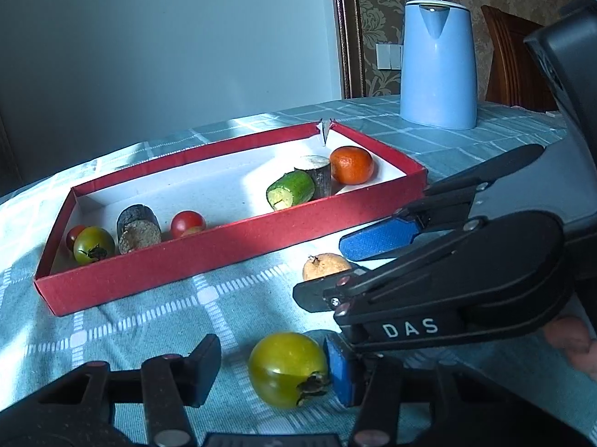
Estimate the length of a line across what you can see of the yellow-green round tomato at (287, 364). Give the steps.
Physical span ≈ 3.1 cm
Edge pixels: (256, 392), (314, 341)
Apparent span = √((314 − 256)² + (392 − 341)²) = 77 px
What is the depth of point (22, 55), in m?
0.783
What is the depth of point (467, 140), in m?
0.431
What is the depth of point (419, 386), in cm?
8.1
